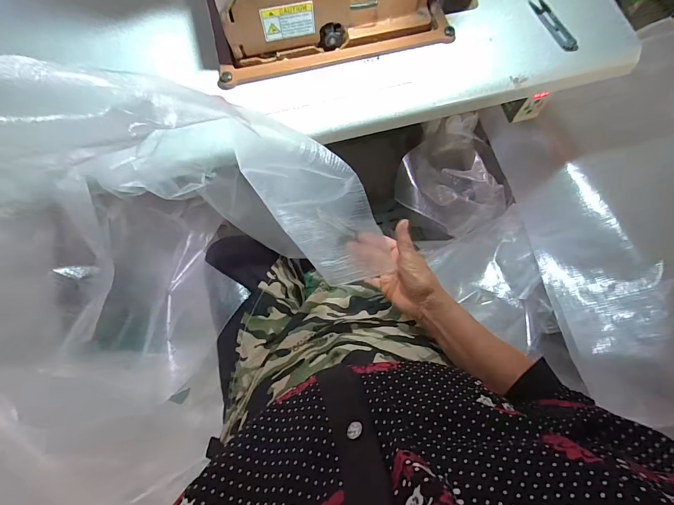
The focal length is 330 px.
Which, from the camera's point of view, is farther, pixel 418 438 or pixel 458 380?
pixel 458 380

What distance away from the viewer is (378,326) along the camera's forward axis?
470mm

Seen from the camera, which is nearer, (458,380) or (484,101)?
(458,380)

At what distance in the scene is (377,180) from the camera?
990mm

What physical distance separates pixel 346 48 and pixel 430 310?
1.211ft

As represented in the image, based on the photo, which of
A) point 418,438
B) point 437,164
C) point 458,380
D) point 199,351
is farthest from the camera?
point 437,164

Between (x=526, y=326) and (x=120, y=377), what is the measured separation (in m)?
0.821

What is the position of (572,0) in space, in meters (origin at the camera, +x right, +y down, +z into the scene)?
(0.352, -0.375, 0.476)

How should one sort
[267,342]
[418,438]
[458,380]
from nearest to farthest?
[418,438] → [458,380] → [267,342]

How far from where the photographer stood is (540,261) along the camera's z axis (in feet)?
2.181

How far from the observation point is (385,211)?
40.71 inches

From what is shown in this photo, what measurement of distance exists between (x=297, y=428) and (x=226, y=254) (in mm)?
437

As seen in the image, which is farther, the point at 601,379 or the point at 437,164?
the point at 437,164

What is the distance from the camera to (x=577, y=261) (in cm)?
62.7

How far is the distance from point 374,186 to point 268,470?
0.854 m

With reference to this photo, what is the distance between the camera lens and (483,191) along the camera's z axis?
0.874 meters

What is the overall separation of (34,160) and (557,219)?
2.634 ft

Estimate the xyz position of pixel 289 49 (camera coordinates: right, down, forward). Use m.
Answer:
(-0.060, -0.267, 0.442)

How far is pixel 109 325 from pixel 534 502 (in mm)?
521

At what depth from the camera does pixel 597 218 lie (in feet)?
1.964

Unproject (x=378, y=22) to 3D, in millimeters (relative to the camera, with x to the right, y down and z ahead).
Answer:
(58, -311, 447)

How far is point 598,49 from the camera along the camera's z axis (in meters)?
0.438

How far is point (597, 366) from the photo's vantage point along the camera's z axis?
55.5 centimetres
